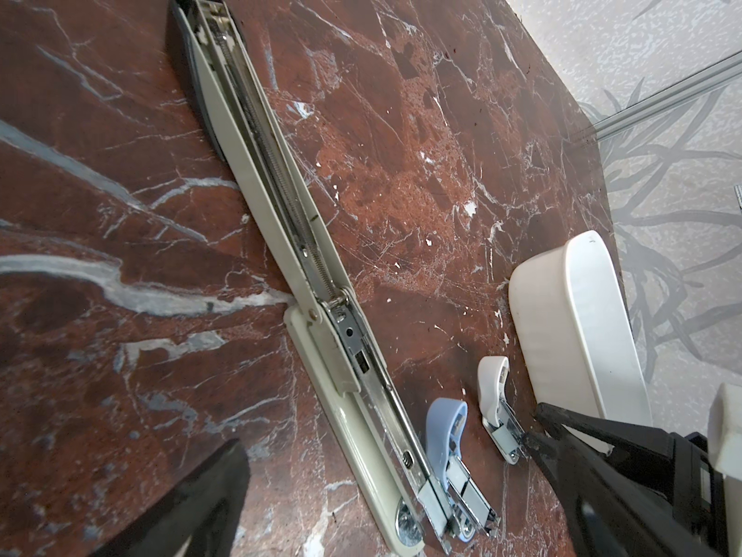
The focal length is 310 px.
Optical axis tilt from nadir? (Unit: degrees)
39
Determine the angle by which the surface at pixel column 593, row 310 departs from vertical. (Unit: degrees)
10
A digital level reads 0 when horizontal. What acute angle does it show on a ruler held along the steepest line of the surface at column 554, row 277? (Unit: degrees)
76
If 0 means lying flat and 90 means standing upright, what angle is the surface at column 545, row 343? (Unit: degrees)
79
